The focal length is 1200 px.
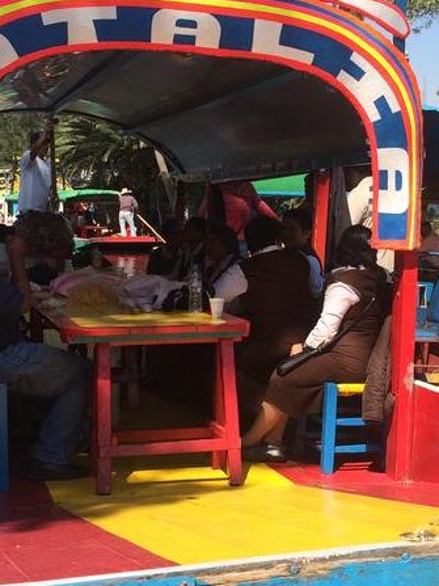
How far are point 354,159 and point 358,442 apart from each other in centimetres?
184

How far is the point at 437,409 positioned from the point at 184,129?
15.0 feet

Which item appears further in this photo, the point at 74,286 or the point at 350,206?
the point at 350,206

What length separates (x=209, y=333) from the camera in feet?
18.9

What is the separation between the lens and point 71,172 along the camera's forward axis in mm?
30351

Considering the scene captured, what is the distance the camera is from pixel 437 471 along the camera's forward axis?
624 centimetres

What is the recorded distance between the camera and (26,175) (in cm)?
1106

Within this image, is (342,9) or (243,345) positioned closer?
(342,9)

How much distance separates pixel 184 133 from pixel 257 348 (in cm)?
374

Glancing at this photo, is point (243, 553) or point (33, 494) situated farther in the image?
point (33, 494)

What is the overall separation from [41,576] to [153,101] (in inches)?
207

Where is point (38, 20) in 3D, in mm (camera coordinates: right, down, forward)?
(-791, -1192, 5230)

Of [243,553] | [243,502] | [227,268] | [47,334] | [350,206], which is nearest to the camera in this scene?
[243,553]

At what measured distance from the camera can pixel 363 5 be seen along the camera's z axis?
18.9 feet

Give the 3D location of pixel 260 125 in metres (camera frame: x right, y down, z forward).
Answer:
(0.29, -1.19, 8.48)

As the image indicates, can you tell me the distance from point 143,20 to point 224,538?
2316 millimetres

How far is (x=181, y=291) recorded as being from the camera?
6958 millimetres

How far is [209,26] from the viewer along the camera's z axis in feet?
18.1

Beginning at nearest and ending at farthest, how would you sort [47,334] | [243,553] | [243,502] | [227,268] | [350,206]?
1. [243,553]
2. [243,502]
3. [227,268]
4. [47,334]
5. [350,206]

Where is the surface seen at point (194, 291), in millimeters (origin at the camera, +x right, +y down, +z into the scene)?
(-130, -9, 6383)

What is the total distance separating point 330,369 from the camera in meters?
6.50

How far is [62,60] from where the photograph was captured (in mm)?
7266

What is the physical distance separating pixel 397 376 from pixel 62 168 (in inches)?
937
